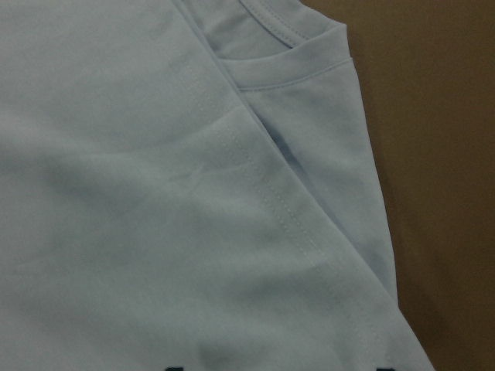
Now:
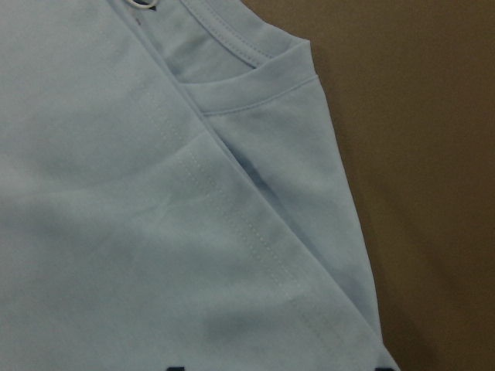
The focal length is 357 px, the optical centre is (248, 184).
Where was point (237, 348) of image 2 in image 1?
[261, 310]
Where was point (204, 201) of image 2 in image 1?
[236, 171]
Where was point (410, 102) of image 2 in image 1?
[439, 89]
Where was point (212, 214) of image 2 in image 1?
[243, 184]
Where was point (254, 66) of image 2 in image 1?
[291, 46]
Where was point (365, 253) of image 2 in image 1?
[387, 229]
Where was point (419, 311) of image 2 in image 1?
[436, 286]
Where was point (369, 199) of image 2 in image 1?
[394, 179]
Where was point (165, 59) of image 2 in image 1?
[206, 35]
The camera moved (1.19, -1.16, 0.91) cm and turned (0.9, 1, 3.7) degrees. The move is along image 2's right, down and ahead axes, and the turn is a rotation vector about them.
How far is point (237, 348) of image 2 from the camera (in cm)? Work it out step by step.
In image 1: (261, 310)
Lens distortion: small
Without the rotation = (261, 310) rotated by (-0.9, -1, -3.7) degrees = (263, 315)
Parallax in y = 315 - 348 = -33 px
Pixels from centre = 315 - 184 = 131 px
Depth = (focal length * move down - pixels from centre * move ahead) / parallax = (357 * (-1.16) - 131 * 0.91) / (-33) = (-414.12 - 119.21) / (-33) = -533.33 / (-33) = 16.2 cm
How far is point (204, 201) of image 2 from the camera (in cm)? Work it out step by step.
In image 1: (236, 171)
Lens distortion: small
Without the rotation = (236, 171) rotated by (-0.9, -1, -3.7) degrees = (229, 178)
Parallax in x = 229 - 204 = 25 px
Pixels from centre = 229 - 248 = -19 px
Depth = (focal length * move right - pixels from centre * move ahead) / parallax = (357 * 1.19 - (-19) * 0.91) / 25 = (424.83 - (-17.29)) / 25 = 442.12 / 25 = 17.7 cm
